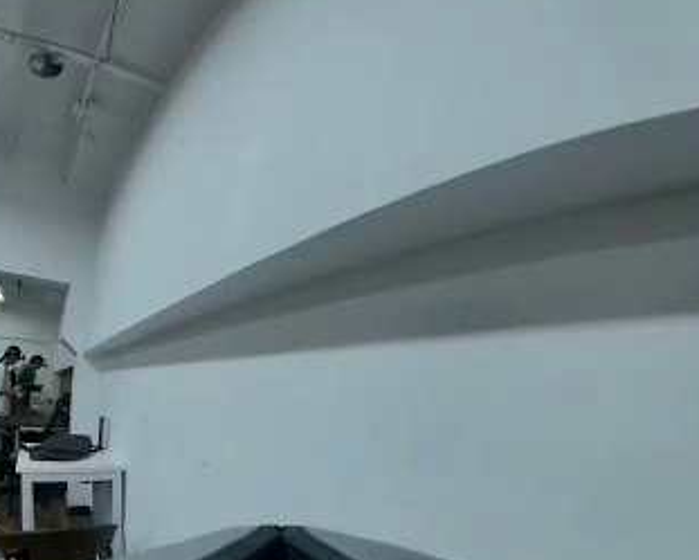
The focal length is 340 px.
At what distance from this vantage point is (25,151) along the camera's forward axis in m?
2.210

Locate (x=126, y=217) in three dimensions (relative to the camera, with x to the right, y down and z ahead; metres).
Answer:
(-1.264, -0.425, 1.762)

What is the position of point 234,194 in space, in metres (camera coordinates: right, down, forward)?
(-0.269, -0.214, 0.805)

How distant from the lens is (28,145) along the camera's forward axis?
2.156 meters

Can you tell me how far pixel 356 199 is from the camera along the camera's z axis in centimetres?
52.0

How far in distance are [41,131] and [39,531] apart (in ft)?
9.525

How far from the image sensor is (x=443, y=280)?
1.918ft

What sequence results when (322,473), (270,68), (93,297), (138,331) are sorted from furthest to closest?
(93,297) > (138,331) > (270,68) > (322,473)

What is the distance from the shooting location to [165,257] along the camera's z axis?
1073mm

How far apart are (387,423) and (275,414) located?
320mm

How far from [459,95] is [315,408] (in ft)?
1.984

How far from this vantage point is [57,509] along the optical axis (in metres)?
2.008

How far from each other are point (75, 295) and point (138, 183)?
1.482 m

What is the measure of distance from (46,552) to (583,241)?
1738 mm

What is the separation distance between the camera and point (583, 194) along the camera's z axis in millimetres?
429

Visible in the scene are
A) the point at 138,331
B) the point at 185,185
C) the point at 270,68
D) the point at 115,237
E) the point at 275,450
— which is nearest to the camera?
the point at 275,450

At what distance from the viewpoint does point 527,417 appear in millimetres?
434

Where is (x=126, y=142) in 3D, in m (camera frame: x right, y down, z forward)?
(-1.616, -1.129, 2.269)

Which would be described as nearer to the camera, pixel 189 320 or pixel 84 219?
pixel 189 320

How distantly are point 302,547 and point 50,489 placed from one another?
155.56 inches

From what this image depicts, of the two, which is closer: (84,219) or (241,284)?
(241,284)

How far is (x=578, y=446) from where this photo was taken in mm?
380

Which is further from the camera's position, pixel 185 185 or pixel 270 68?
pixel 185 185
